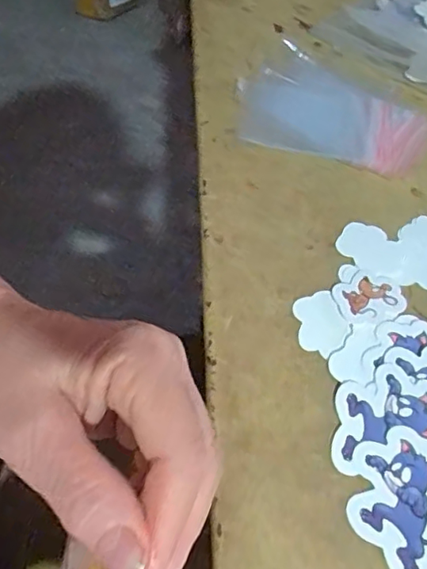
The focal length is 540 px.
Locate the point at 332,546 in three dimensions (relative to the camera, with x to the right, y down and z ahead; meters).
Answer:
(0.053, 0.114, 0.250)

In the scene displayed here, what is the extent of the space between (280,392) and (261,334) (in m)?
0.03

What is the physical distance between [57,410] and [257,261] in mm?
162

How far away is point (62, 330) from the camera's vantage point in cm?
21.9

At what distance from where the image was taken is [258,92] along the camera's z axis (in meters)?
0.41

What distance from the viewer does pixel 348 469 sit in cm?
26.6

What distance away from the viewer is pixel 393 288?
31.8 cm

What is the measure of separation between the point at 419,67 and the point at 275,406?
12.28 inches

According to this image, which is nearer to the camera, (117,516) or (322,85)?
(117,516)

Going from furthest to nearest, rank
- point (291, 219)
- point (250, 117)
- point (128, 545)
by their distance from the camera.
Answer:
point (250, 117) → point (291, 219) → point (128, 545)

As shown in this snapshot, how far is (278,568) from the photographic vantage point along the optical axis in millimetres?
243

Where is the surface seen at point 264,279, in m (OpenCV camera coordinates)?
(0.030, -0.004, 0.320)

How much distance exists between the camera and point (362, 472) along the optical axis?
26.5 cm

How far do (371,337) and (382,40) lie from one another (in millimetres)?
272

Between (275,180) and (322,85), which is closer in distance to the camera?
(275,180)

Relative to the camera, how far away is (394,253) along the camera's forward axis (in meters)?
0.33

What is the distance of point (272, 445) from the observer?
0.27 meters

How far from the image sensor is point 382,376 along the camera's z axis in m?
0.29

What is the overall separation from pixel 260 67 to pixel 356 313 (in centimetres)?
22.0

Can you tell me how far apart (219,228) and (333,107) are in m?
0.14

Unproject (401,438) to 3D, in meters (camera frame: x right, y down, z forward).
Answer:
(0.092, 0.075, 0.270)

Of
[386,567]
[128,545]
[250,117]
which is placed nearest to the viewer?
[128,545]

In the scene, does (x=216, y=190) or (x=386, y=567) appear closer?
(x=386, y=567)
